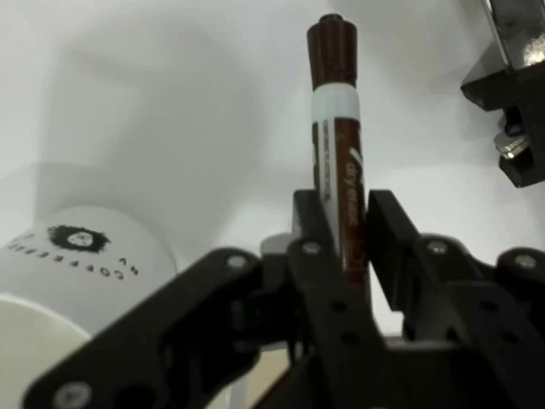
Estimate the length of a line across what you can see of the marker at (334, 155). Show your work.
Physical span ≈ 1.5 cm
Edge pixels: (314, 157), (361, 154)
Span in the image = √((361 − 314)² + (157 − 154)²) = 47 px
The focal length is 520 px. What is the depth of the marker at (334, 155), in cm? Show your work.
Distance = focal length × physical span ÷ span in the image = 520 × 1.5 ÷ 47 = 16.6 cm
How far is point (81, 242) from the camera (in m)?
0.199
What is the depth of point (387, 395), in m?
0.074
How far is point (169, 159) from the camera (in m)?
0.235
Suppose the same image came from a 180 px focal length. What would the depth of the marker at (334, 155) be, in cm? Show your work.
Distance = focal length × physical span ÷ span in the image = 180 × 1.5 ÷ 47 = 5.7 cm
